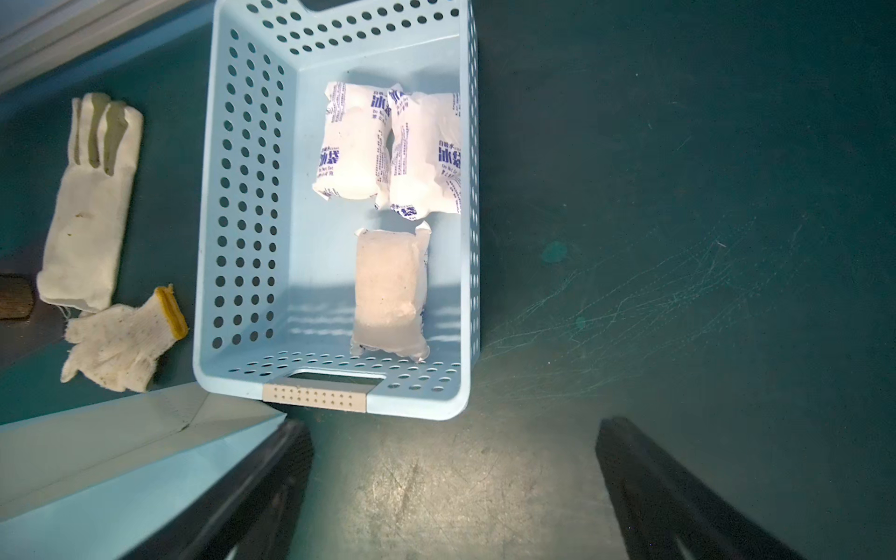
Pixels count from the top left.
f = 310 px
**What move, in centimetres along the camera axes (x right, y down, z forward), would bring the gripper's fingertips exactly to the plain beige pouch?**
[-4.5, -4.8, 14.9]

